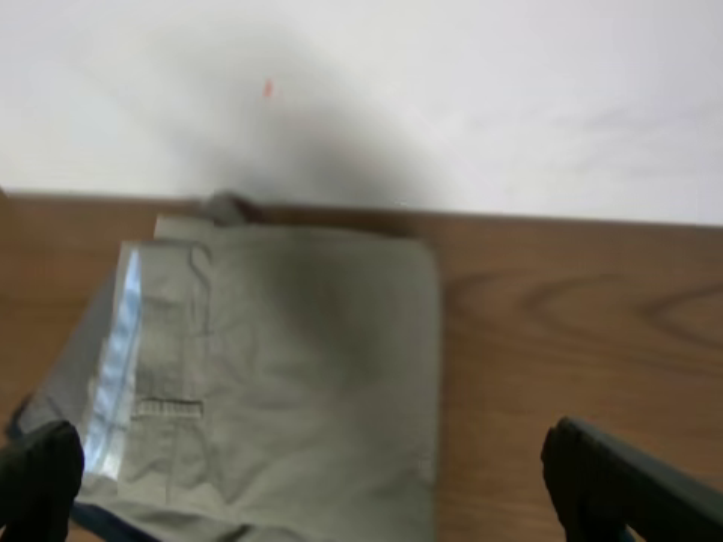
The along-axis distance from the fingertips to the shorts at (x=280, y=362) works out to 253 mm.
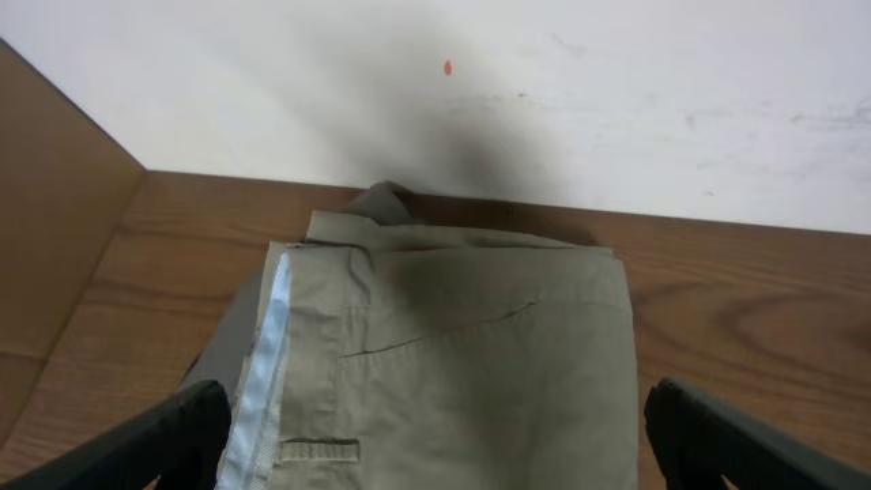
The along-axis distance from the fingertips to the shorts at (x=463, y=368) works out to 167 mm.
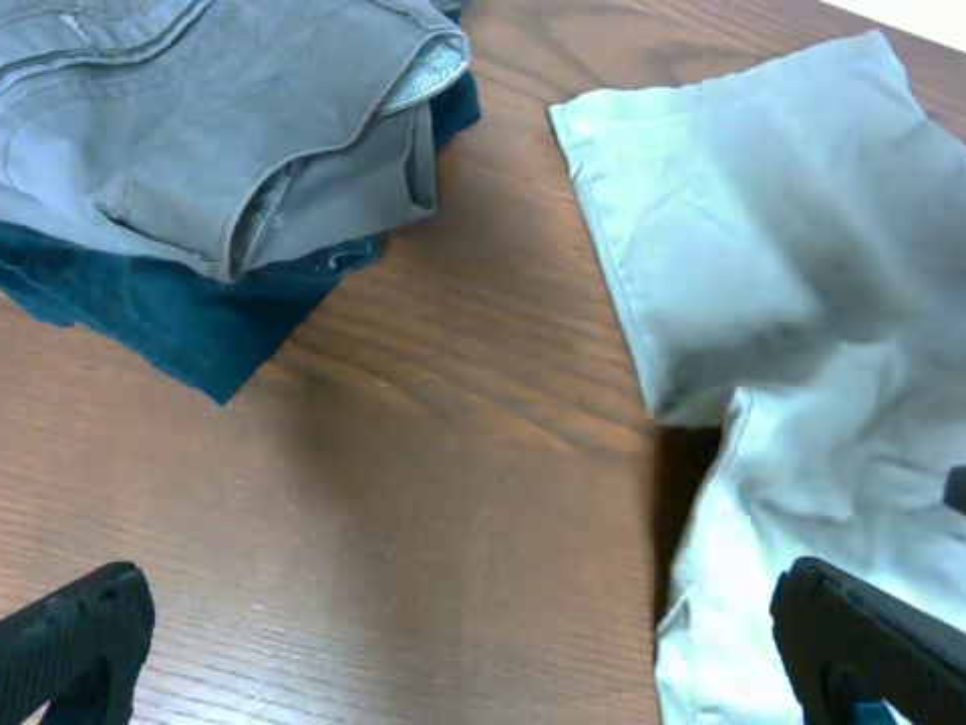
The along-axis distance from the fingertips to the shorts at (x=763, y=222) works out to 310 mm.
